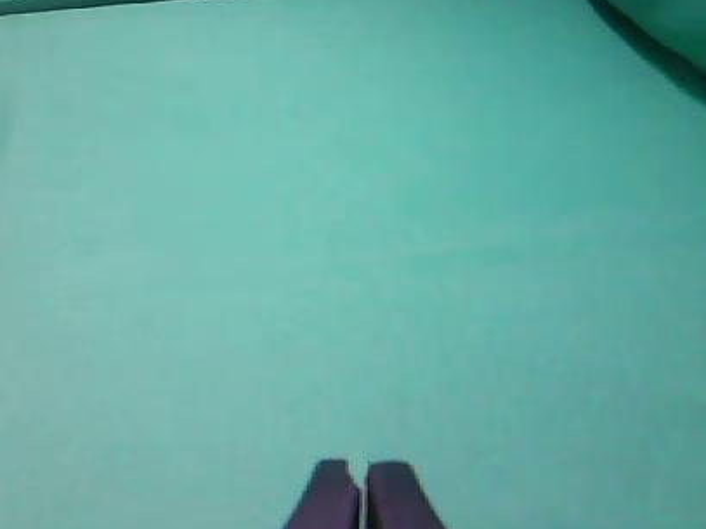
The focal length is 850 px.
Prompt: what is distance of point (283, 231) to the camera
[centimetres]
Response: around 38.5 cm

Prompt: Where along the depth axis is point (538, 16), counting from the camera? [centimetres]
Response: around 58.2 cm

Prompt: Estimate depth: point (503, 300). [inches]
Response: around 13.4 in

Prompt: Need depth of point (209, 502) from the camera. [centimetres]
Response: around 26.8 cm

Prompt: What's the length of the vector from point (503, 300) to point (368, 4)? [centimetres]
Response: around 35.0 cm

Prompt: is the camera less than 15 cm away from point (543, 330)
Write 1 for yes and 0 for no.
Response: 0

